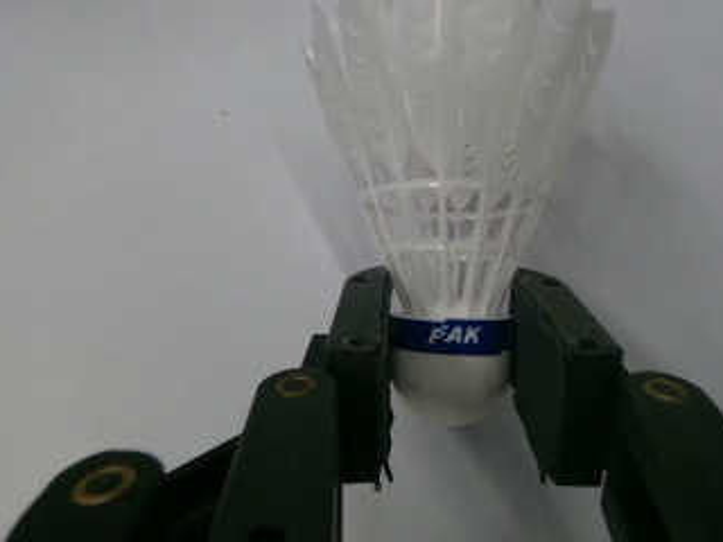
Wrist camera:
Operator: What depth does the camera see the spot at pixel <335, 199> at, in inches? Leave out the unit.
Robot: 5.6
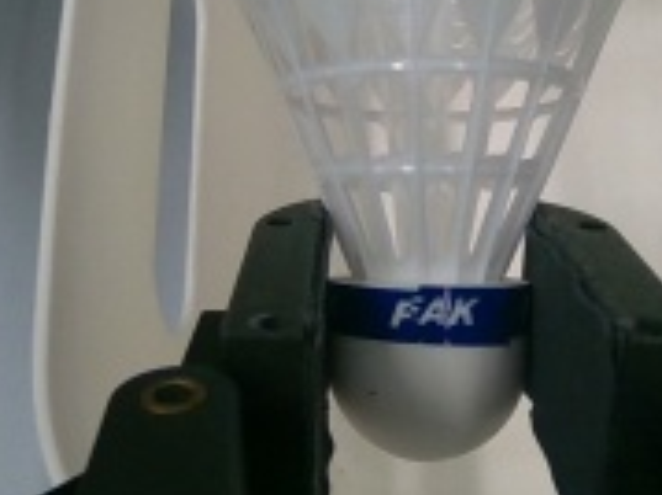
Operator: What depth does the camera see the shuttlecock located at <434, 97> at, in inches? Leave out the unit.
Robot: 3.3
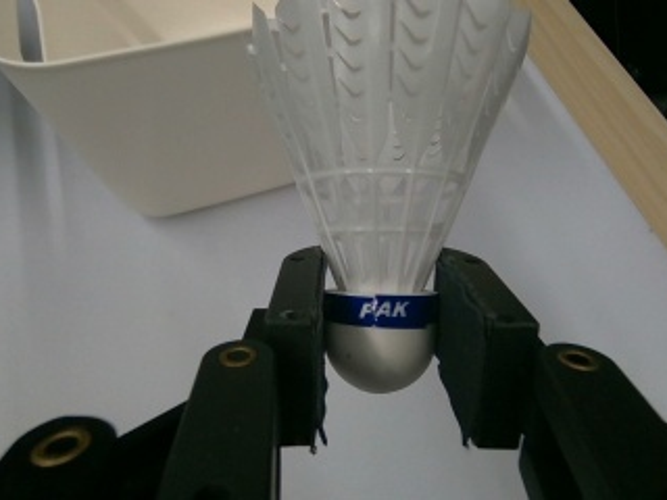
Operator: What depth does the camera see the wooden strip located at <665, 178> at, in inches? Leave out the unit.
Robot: 14.7
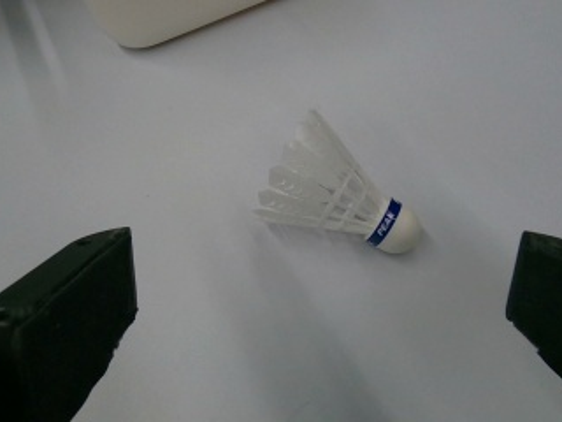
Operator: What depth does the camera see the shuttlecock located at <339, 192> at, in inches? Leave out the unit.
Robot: 7.1
